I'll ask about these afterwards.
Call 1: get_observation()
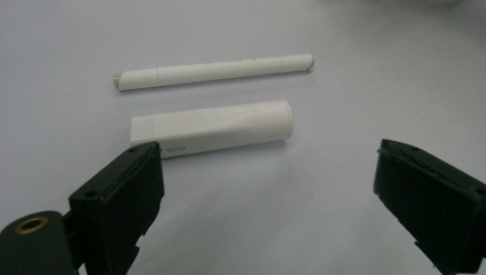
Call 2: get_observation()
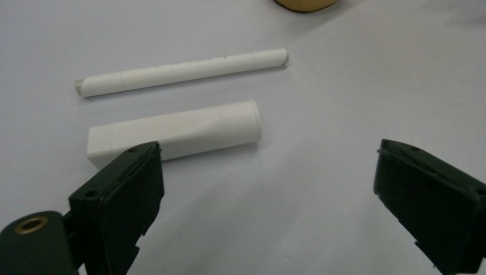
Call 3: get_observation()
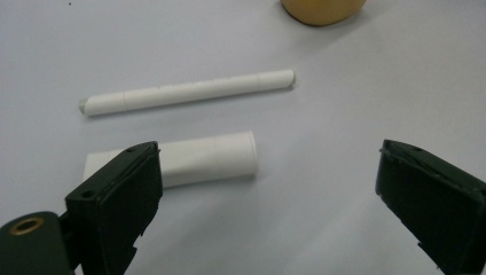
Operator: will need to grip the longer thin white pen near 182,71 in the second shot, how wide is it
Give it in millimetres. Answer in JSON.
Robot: {"result_mm": 12}
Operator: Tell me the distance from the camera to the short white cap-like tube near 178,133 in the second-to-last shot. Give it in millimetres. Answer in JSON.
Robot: {"result_mm": 125}
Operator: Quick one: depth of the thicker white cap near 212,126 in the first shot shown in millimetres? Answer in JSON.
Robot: {"result_mm": 132}
